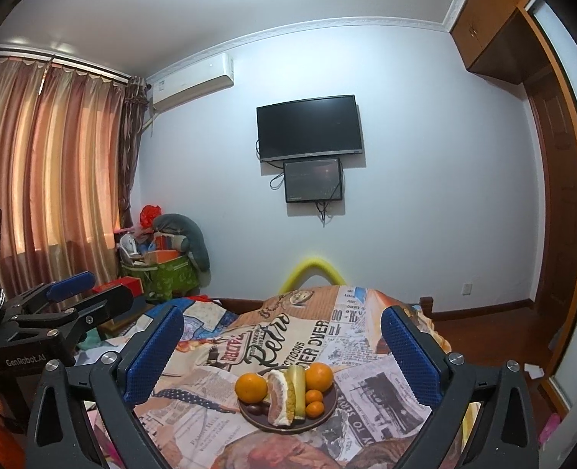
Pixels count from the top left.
Find the difference in distance from the camera, the spot at (313, 326) versus the peeled pomelo wedge @ (280, 400). 0.38 m
Please determine whether the dark brown plate @ (328, 408) is closer to the camera than the spot at (142, 393). no
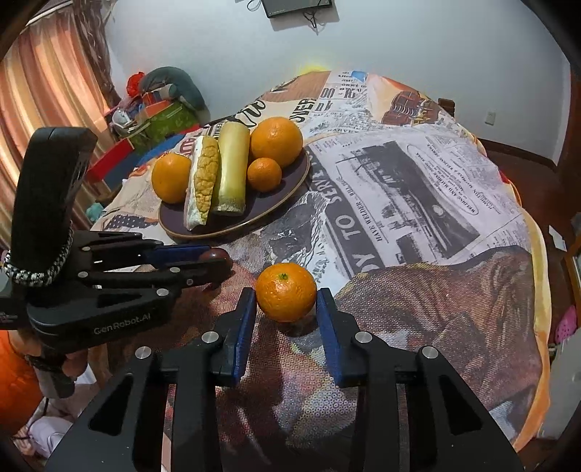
Find the difference in distance from the camera, the spot at (217, 149) versus the mandarin @ (286, 291). 0.10 m
Please determine whether the spot at (199, 181) is closer to the camera than the spot at (256, 113). yes
